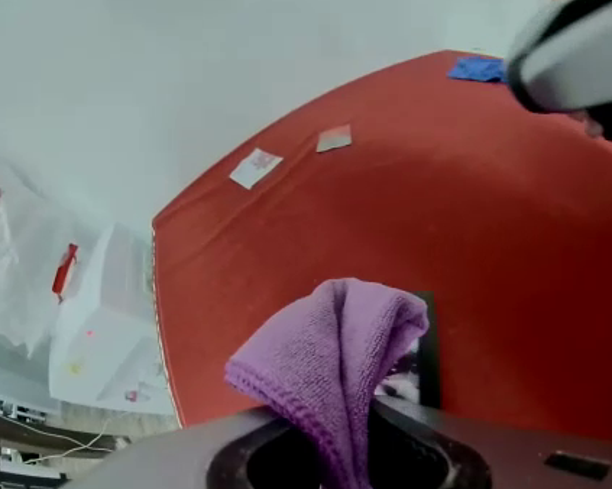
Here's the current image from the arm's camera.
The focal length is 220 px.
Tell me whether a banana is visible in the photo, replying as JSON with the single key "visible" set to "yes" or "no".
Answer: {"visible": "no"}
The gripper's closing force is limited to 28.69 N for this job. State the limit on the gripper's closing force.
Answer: 28.69 N
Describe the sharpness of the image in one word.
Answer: Soft
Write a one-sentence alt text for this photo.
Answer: A gripper holds a folded purple cloth above a red surface with a few small items on it.
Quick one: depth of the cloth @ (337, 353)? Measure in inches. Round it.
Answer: 3 in.
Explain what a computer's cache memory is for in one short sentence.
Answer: It keeps frequently used data close to the processor so it can be reached faster.
